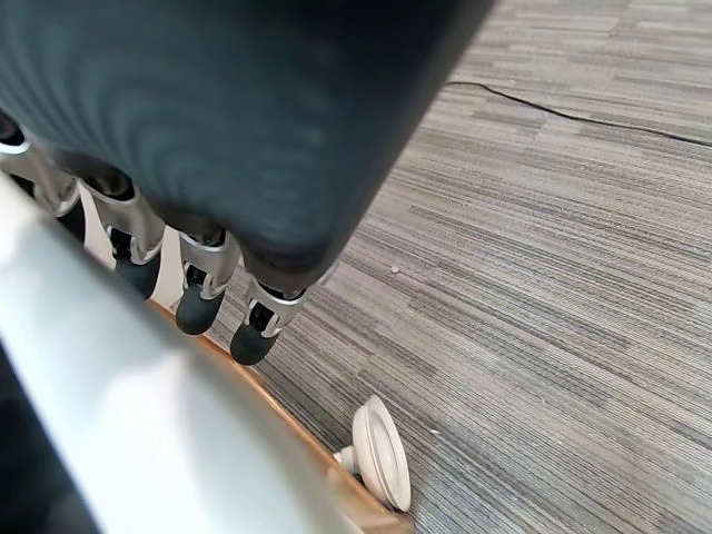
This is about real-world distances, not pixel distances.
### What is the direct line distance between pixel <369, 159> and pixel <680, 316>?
72.4 cm

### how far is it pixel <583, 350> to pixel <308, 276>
65.0 cm

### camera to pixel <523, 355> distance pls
61.3 cm

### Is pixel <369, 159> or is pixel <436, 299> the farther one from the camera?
Pixel <436, 299>

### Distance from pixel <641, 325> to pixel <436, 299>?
32.4 cm

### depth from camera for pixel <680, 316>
55.6 cm

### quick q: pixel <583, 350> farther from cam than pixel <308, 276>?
Yes

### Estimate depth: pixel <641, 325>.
57.2 cm

